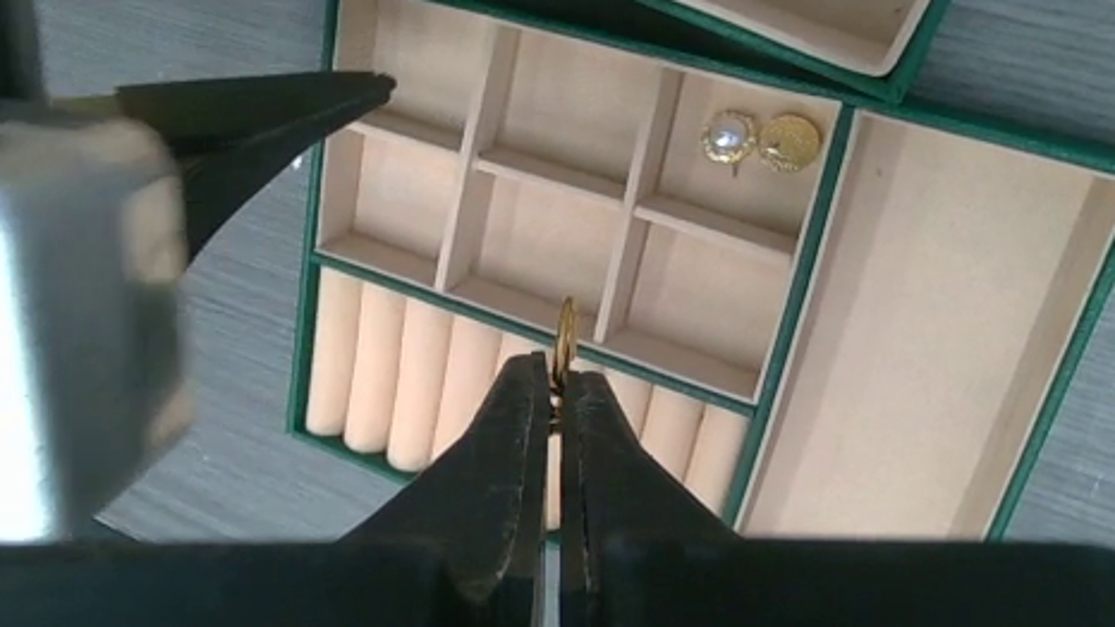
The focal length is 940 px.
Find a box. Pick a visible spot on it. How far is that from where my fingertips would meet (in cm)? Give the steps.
Where the fingertips would meet: at (555, 390), depth ≈ 14.9 cm
Box: at (843, 338), depth ≈ 25.8 cm
Forward = object depth − fingertip depth = 25.8 − 14.9 = 10.9 cm
Right of the fingertips ≈ 7.7 cm
Down from the fingertips ≈ -0.1 cm
Distance = √(forward² + right² + down²) = √(10.9² + 7.7² + (-0.1)²) = 13.3 cm
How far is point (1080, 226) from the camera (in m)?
0.227
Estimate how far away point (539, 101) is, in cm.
27.3
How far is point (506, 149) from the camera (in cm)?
28.1
